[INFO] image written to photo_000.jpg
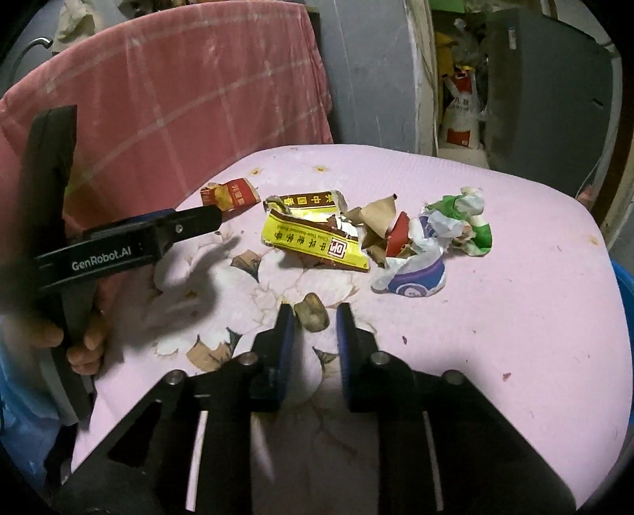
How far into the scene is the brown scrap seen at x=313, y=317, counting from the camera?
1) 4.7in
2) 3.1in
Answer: 1)
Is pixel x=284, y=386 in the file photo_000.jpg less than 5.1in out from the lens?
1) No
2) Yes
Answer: 2)
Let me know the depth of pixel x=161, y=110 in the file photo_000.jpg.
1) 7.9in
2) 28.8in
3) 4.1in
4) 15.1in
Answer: 1)
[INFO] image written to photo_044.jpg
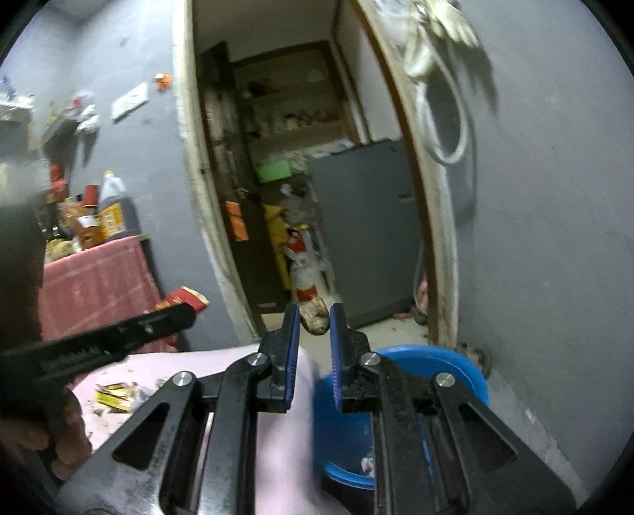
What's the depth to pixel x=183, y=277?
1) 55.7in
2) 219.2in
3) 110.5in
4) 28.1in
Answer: 4)
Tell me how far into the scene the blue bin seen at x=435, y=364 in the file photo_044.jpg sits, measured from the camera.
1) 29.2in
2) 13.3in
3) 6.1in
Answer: 2)
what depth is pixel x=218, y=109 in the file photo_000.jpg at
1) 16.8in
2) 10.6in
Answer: 2)
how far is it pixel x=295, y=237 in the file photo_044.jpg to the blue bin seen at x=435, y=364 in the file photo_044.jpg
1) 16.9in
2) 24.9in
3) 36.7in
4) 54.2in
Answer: 4)
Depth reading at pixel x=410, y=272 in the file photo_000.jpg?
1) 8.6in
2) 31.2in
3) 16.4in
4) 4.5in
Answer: 4)
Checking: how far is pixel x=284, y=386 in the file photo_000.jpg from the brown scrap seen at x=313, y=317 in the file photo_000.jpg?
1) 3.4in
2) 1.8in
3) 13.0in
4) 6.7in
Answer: 2)
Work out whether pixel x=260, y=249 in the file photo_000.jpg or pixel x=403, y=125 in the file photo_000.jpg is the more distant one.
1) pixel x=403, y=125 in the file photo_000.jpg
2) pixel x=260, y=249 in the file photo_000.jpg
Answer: 1)
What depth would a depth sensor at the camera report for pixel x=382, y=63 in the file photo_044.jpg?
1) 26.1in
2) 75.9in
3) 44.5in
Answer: 1)
